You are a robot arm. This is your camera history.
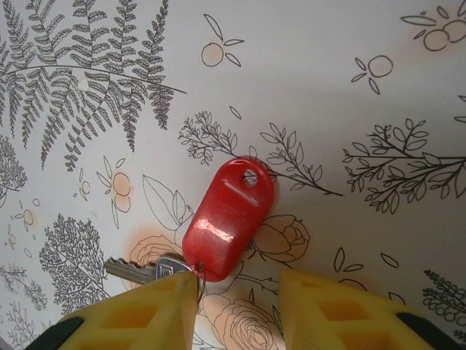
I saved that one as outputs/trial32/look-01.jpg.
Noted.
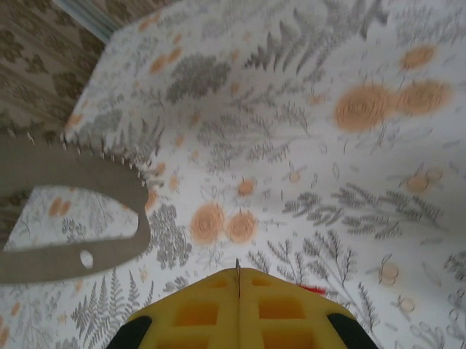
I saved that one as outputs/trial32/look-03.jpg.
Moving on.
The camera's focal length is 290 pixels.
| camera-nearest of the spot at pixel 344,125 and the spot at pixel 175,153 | the spot at pixel 344,125 |
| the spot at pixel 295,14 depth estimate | 33 cm |
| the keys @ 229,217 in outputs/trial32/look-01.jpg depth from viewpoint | 10 cm |
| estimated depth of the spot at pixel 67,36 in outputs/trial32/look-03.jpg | 69 cm |
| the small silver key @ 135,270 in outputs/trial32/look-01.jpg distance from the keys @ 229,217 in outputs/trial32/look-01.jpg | 6 cm |
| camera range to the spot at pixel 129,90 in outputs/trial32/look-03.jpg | 51 cm |
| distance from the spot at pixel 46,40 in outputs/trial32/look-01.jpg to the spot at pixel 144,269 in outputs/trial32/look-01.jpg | 12 cm |
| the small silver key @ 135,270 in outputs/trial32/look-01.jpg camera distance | 13 cm |
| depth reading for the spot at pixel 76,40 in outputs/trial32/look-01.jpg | 13 cm |
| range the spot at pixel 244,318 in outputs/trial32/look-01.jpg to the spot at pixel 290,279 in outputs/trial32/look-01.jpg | 3 cm |
